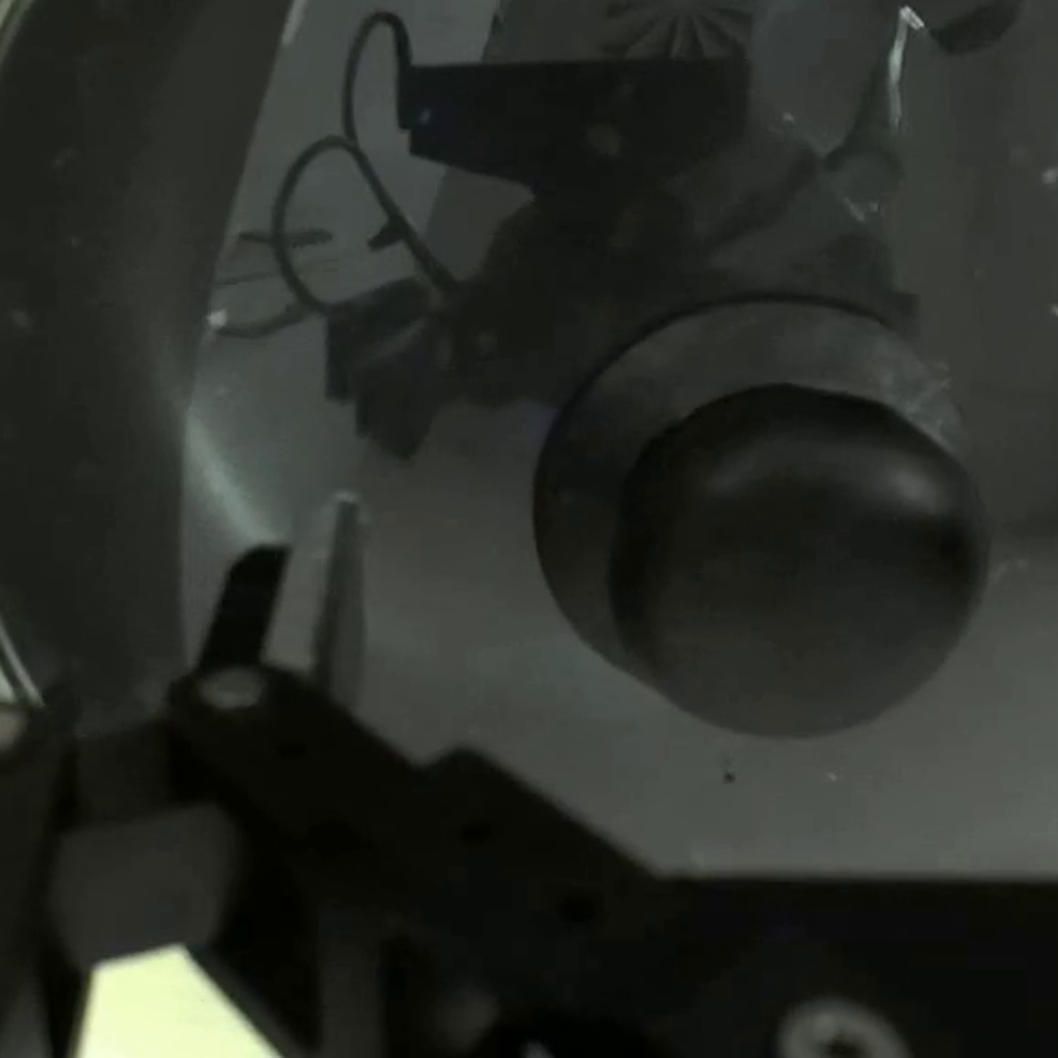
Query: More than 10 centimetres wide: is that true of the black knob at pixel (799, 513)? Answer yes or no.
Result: no
